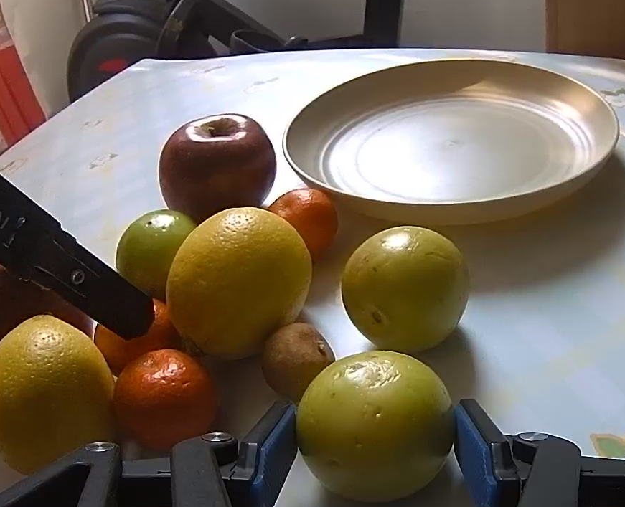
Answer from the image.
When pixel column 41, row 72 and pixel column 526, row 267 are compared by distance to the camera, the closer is pixel column 526, row 267.
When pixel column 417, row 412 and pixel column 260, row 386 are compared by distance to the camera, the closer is pixel column 417, row 412.
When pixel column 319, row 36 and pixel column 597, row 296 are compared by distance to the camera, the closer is pixel column 597, row 296.
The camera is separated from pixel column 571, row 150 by 26.7 centimetres.
